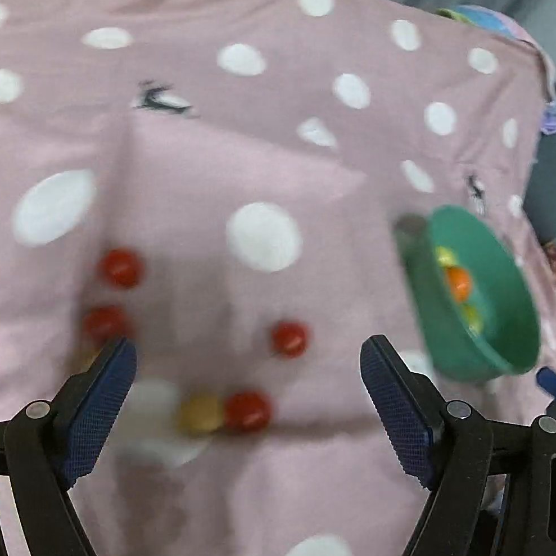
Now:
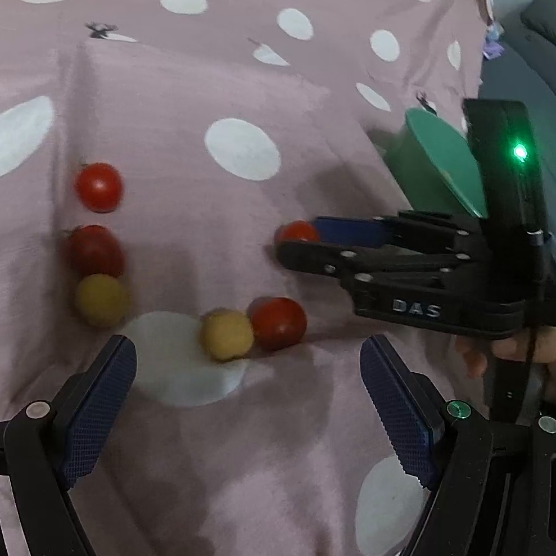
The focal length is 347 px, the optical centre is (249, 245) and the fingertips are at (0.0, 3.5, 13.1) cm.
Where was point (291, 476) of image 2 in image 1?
[227, 539]
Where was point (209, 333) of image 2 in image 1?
[186, 409]
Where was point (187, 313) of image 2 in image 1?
[174, 388]
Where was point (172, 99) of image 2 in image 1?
[206, 179]
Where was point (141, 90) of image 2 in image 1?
[179, 167]
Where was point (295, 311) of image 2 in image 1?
[267, 403]
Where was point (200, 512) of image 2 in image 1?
out of view
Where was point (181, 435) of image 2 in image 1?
[145, 489]
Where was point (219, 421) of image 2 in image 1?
[177, 486]
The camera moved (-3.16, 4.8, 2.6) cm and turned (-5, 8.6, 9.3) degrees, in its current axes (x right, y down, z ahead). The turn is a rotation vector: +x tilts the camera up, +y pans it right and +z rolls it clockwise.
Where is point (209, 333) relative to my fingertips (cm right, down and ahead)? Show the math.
Same point in image 1: (186, 409)
Lens distortion: too large to triangulate
Depth by eye ≈ 16.6 cm
Right of the camera = (x − centre x) × depth ÷ focal length = (209 − 249) × 16.6 ÷ 347 = -1.9 cm
Down from the camera = (y − centre y) × depth ÷ focal length = (333 − 245) × 16.6 ÷ 347 = 4.2 cm
From the fingertips = (right, down, depth) − fingertips = (-1.9, 4.2, 16.6) − (0.0, 3.5, 13.1) = (-1.9, 0.7, 3.5) cm
If I closed now, would that point be between the fingertips? no
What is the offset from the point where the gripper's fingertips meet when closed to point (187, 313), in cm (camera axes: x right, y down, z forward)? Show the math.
Same point in image 1: (174, 388)
Lens distortion: too large to triangulate
Depth by eye ≈ 18.5 cm
Right of the camera = (x − centre x) × depth ÷ focal length = (187 − 249) × 18.5 ÷ 347 = -3.3 cm
Down from the camera = (y − centre y) × depth ÷ focal length = (313 − 245) × 18.5 ÷ 347 = 3.6 cm
From the fingertips = (right, down, depth) − fingertips = (-3.3, 3.6, 18.5) − (0.0, 3.5, 13.1) = (-3.3, 0.1, 5.4) cm
If I closed now, would that point be between the fingertips? no
